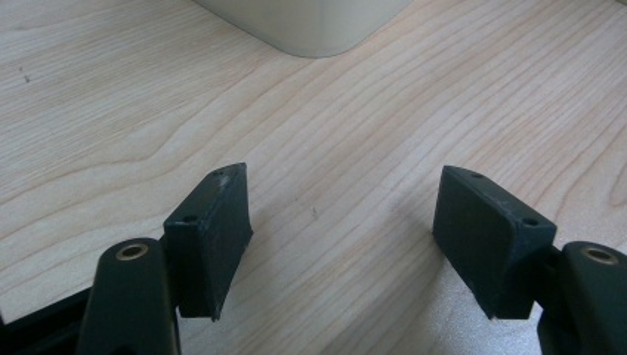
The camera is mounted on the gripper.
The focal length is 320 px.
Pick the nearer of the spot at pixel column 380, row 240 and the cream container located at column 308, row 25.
Should be the spot at pixel column 380, row 240.

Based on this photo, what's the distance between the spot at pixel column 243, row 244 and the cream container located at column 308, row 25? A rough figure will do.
Roughly 9 centimetres.

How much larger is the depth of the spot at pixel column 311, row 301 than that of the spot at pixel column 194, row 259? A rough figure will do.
It's 3 centimetres farther away.

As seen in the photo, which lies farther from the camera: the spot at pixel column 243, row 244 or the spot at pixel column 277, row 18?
Looks like the spot at pixel column 277, row 18.

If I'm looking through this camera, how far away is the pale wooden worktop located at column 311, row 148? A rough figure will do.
12 centimetres or so.

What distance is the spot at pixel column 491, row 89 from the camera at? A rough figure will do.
Its depth is about 14 centimetres.

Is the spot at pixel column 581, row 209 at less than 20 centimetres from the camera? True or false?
True.

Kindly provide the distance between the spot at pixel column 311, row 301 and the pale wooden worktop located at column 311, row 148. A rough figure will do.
Just about 5 centimetres.

